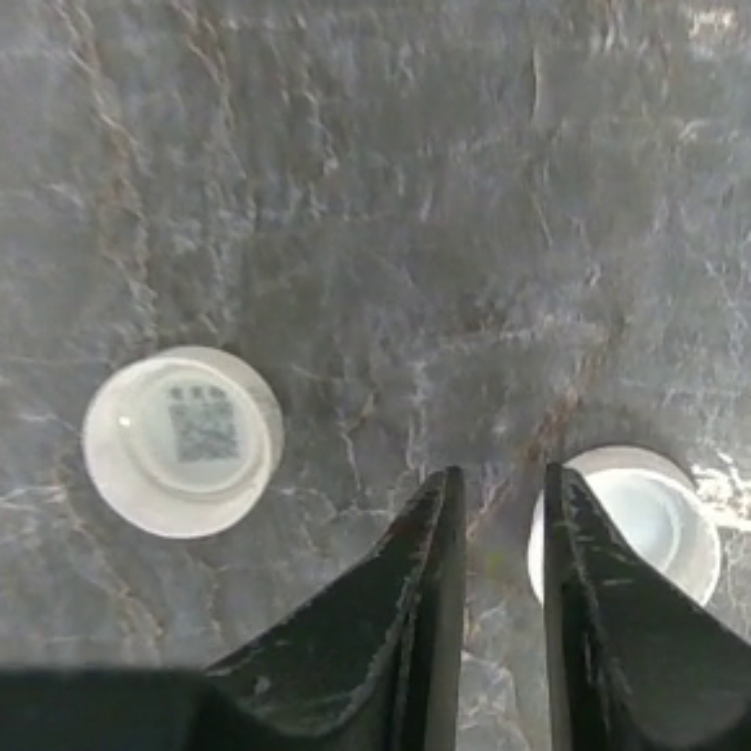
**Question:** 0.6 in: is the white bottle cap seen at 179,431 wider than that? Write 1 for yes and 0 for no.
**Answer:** 1

